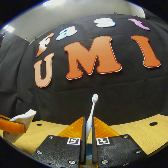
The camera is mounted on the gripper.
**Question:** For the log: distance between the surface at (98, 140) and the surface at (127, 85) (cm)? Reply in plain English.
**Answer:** In the real scene, the surface at (98, 140) and the surface at (127, 85) are separated by 42.2 centimetres, point to point.

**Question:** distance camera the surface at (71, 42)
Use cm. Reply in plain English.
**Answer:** The distance from the camera to the surface at (71, 42) is 55.3 centimetres.

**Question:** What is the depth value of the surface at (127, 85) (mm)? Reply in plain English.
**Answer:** The surface at (127, 85) is at a depth of 400 millimetres.

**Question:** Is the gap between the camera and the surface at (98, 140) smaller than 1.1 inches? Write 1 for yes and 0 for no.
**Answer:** 0

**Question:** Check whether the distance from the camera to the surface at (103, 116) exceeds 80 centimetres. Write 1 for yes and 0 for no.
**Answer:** 0

